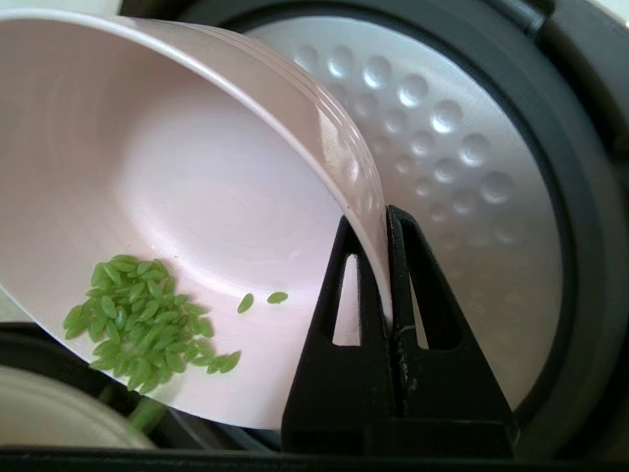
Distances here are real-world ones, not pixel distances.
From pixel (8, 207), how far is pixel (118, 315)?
About 4.8 cm, straight-line.
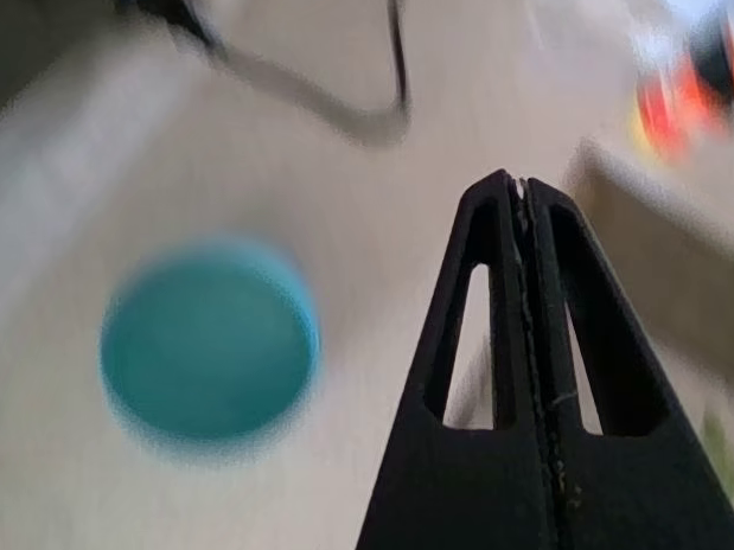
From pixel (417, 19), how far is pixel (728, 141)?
About 26.0 cm, straight-line.
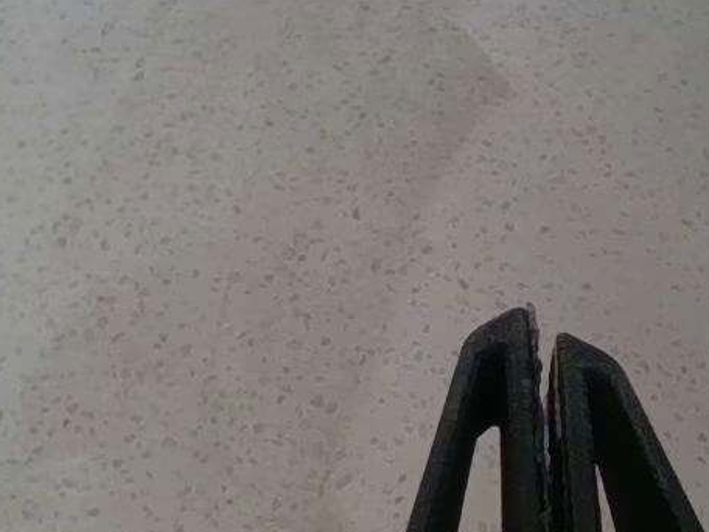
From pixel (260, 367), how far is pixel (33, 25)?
About 17.3 cm, straight-line.
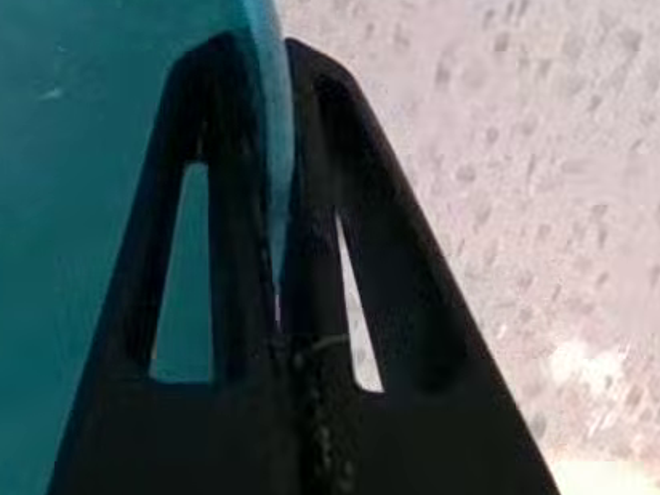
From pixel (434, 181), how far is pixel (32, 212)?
About 6.4 cm, straight-line.
